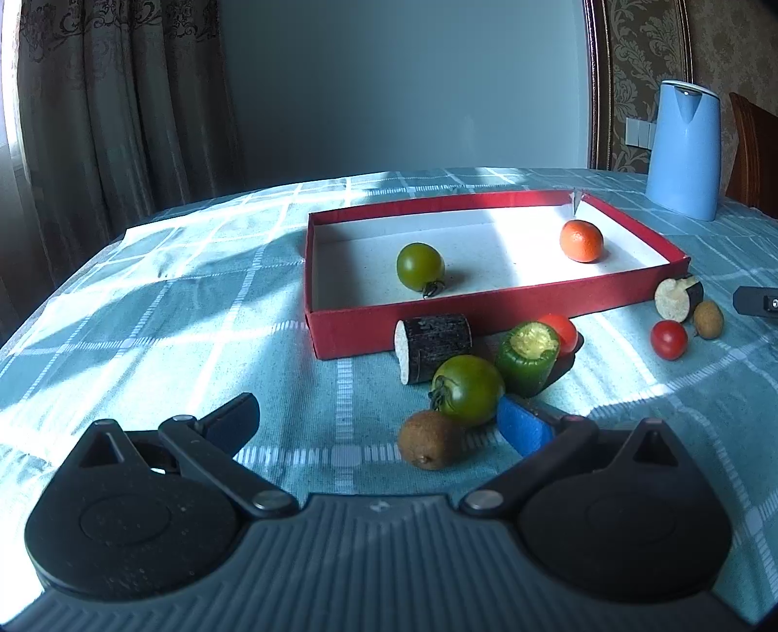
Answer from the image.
Need depth of the orange at pixel (582, 237) from the camera.
A. 28.1 cm
B. 13.3 cm
A
Which is nearest the camera out of the red box at pixel (355, 310) and the green tomato at pixel (419, 264)?
A. the green tomato
B. the red box
B
How wide is the green tomato at pixel (419, 264) where the fingers would close on it?
A. 2.3 cm
B. 1.6 cm
C. 3.5 cm
C
Using depth, how far is the blue kettle at pixel (676, 191) from the orange at pixel (582, 237)?
A. 37.4 cm
B. 22.0 cm
A
